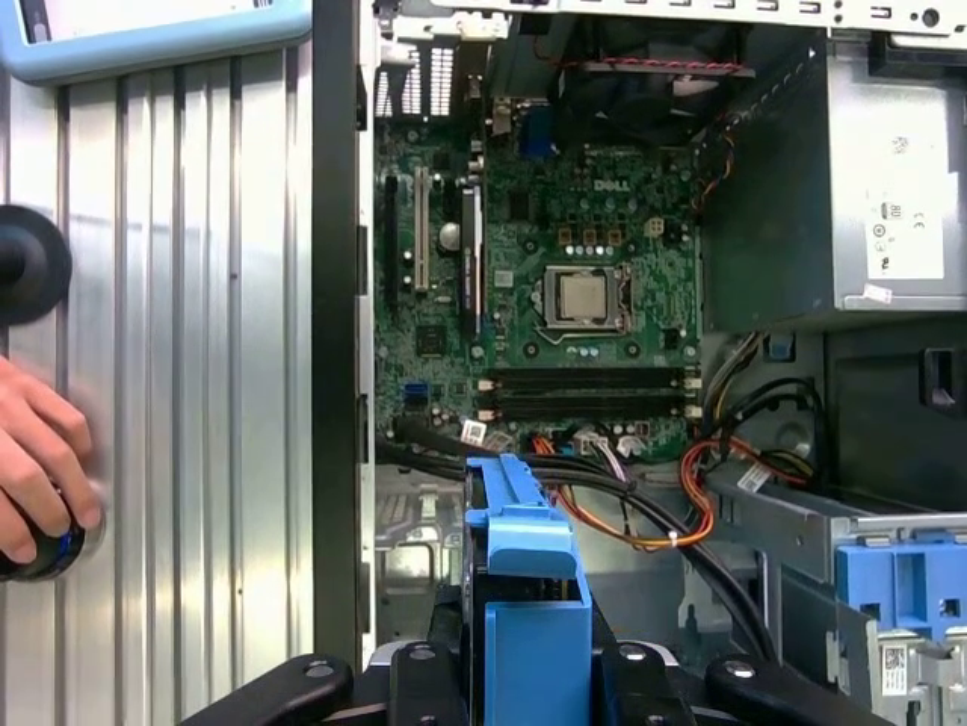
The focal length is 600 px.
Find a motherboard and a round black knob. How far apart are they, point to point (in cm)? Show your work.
Motherboard: pixel (538, 276), depth ≈ 43.3 cm
Round black knob: pixel (35, 256), depth ≈ 41.0 cm
Difference in the image plane ≈ 35.1 cm
Depth difference = 43.3 − 41.0 = 2.3 cm
Straight-line distance = √(difference in the image plane² + depth difference²) = √(35.1² + 2.3²) = 35.2 cm
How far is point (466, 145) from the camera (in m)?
0.429
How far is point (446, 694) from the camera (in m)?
0.093
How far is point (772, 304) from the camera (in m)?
0.359
